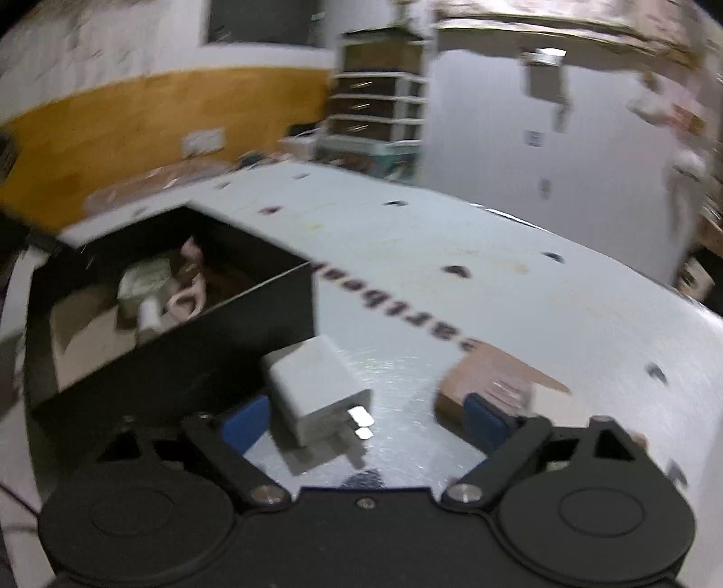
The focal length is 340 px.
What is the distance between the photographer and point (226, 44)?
35.79 inches

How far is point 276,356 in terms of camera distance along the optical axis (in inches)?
7.14

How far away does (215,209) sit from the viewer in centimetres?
46.7

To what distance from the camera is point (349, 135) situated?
1.20m

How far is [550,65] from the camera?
30.75 inches

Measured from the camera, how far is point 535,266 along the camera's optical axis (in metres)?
0.36

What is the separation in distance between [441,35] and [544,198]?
2.487ft

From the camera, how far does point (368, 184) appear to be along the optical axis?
60.1 centimetres

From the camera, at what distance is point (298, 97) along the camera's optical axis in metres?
1.29

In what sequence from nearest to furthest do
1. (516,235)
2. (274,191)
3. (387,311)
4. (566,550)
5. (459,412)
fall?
(566,550)
(459,412)
(387,311)
(516,235)
(274,191)

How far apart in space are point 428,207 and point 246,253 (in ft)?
1.16

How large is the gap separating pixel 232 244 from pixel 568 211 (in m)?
1.15

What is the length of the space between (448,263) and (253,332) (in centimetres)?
24.2

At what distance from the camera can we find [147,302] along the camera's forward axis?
0.734 ft

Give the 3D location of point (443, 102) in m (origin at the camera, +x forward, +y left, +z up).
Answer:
(1.120, -0.294, 0.833)

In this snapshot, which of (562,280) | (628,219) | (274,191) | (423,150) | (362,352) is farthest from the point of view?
(423,150)

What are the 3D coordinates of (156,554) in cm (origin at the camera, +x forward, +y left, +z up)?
(3.3, 3.2, -3.7)

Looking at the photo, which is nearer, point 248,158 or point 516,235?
point 516,235

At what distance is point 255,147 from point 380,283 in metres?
1.28

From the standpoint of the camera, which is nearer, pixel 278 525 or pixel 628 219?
pixel 278 525

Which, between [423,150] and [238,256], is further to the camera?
[423,150]

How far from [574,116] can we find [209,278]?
3.890 ft

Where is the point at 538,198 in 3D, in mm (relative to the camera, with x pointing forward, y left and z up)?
(1054, -614, 414)
